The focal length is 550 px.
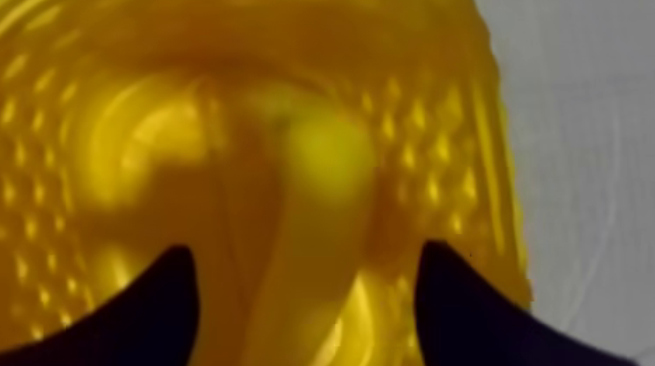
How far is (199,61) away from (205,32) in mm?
18

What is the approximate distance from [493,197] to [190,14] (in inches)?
5.16

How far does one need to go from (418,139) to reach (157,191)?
0.390 feet

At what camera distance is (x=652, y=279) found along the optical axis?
0.296 meters

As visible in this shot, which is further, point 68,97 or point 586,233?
point 586,233

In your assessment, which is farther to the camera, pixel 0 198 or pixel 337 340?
pixel 337 340

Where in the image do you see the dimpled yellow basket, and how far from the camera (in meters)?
[9, 108], 0.167 meters

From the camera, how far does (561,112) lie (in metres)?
0.283

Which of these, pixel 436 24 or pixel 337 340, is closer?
pixel 436 24

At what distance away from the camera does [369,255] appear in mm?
256

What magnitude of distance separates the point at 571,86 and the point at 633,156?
0.200ft

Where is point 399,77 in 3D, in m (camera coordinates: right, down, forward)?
(0.028, -0.041, 0.209)

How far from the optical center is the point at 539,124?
0.921 feet

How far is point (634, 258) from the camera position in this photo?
293 mm

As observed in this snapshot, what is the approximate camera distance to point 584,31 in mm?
286

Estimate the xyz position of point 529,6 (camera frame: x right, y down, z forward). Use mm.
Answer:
(114, -99, 280)

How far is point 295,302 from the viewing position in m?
0.253

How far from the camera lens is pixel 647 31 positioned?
0.295 meters
